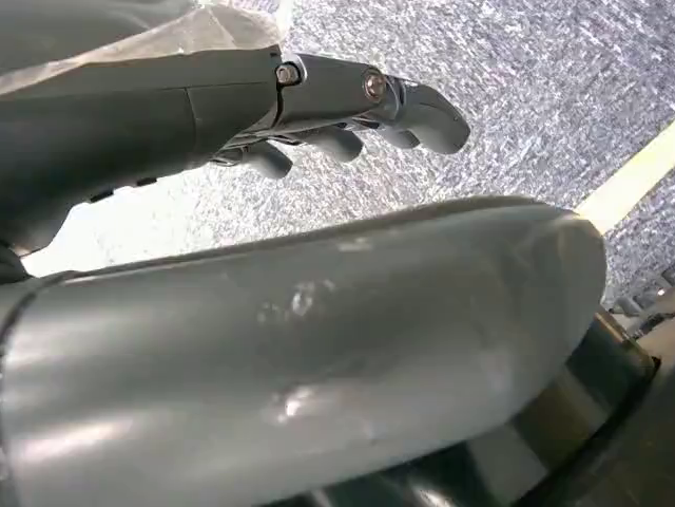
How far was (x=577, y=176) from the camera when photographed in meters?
0.570

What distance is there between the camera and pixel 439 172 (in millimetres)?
693

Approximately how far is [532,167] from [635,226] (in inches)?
5.70

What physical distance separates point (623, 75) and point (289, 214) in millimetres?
581

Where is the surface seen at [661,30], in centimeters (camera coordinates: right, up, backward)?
(36.6, 25.2, -50.8)

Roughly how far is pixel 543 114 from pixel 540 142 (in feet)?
0.116

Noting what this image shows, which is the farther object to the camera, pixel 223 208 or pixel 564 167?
pixel 223 208

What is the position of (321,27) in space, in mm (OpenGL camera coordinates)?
(-30, 404, -809)

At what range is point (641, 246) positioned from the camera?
52.0 cm

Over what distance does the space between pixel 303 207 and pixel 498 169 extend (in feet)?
1.237

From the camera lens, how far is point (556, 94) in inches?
22.91

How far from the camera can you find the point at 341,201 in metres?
0.816

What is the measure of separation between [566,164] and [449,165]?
0.534 ft

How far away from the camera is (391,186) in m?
0.749

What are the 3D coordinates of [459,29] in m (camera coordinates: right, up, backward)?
(0.179, 0.329, -0.662)

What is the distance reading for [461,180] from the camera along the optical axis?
670mm

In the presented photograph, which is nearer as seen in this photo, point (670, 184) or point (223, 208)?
point (670, 184)

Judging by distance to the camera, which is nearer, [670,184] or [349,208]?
[670,184]

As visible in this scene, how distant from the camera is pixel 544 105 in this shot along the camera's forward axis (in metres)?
0.591

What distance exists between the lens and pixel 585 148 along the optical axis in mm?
561

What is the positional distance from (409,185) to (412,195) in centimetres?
1.8
